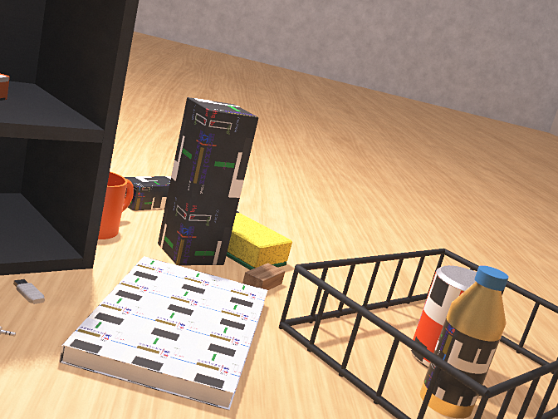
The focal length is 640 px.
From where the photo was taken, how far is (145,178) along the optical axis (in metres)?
1.042

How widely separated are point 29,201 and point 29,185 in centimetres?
2.2

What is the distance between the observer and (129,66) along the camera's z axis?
250.4 cm

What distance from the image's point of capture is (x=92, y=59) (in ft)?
2.429

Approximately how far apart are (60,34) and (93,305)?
349mm

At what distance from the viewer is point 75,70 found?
77.4cm

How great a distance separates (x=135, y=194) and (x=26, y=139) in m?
0.180

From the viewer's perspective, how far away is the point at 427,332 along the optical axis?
0.741 meters

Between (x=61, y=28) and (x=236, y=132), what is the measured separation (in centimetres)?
25.3

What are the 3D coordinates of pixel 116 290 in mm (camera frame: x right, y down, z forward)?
(-177, 88, 701)

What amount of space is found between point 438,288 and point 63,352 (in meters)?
0.406

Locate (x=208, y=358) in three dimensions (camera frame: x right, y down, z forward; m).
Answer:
(-0.068, 0.142, 0.615)

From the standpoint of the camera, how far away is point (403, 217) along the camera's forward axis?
1362 mm

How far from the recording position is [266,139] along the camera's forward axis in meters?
1.802

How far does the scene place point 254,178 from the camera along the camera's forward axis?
1368 millimetres

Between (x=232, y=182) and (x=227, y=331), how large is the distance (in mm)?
234

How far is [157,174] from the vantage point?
1222 millimetres

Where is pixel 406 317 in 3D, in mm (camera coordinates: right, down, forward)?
(172, 146, 867)
